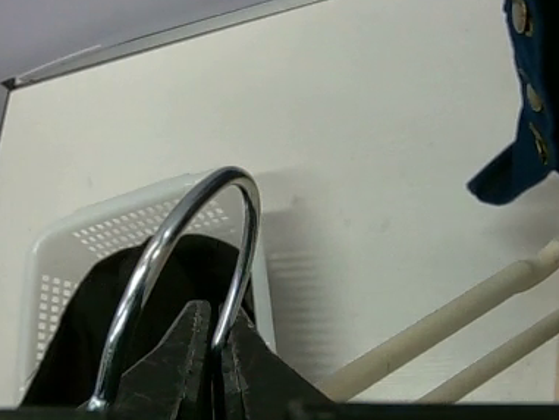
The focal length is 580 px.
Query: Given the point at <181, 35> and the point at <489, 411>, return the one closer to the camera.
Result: point at <489, 411>
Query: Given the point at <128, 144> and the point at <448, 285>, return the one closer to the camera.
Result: point at <448, 285>
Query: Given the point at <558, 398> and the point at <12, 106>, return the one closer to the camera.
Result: point at <558, 398>
